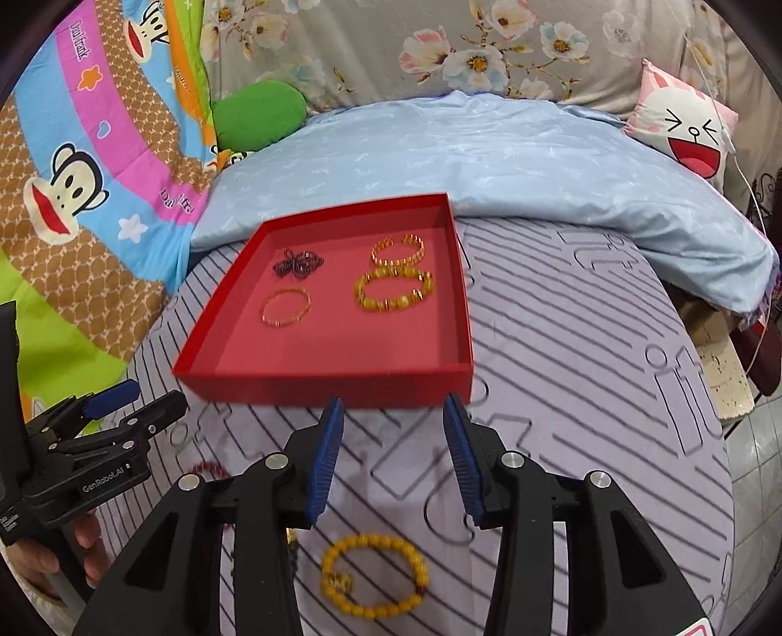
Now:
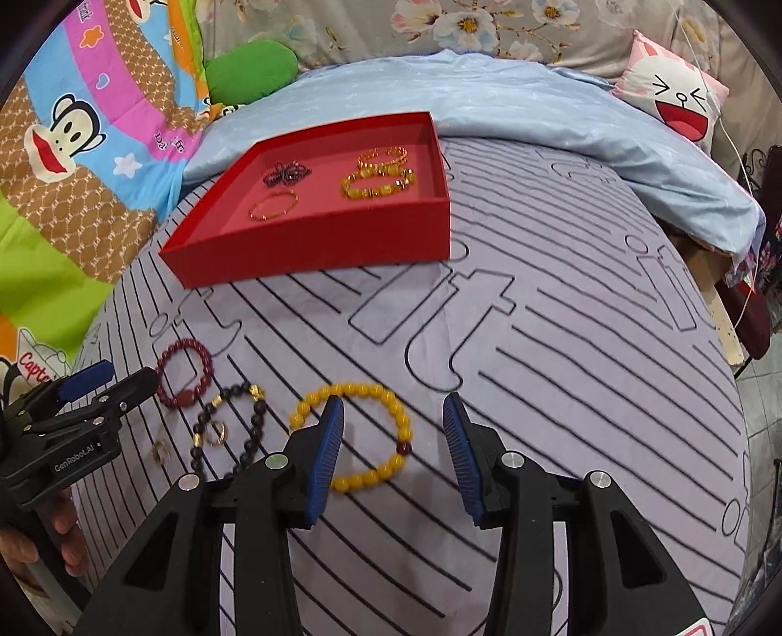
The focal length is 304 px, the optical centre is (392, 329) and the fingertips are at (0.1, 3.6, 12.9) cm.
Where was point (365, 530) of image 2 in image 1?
out of view
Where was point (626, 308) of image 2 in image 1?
[636, 445]
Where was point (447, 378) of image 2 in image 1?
[462, 533]
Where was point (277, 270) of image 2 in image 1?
[296, 403]
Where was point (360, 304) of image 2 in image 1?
[381, 454]
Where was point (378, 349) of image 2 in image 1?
[399, 504]
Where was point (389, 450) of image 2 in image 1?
[409, 589]
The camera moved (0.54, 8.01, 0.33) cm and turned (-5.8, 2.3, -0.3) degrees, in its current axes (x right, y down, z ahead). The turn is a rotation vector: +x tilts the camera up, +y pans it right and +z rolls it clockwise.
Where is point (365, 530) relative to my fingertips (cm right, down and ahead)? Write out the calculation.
In image 1: out of view, so can't triangulate
Depth by eye ≈ 12.0 cm
Right of the camera ≈ -1.3 cm
Down from the camera ≈ 9.5 cm
From the fingertips = (right, down, depth) - fingertips = (-1.3, 9.5, 12.0) - (0.1, 3.6, 12.9) = (-1.4, 5.9, -0.9) cm
Between the fingers? no
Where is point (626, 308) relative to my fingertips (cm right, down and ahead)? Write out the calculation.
In image 1: (636, 445)
Lens distortion: too large to triangulate
Depth by eye ≈ 16.4 cm
Right of the camera ≈ 16.2 cm
Down from the camera ≈ -1.4 cm
From the fingertips = (right, down, depth) - fingertips = (16.2, -1.4, 16.4) - (0.1, 3.6, 12.9) = (16.1, -5.0, 3.5) cm
Between the fingers? no
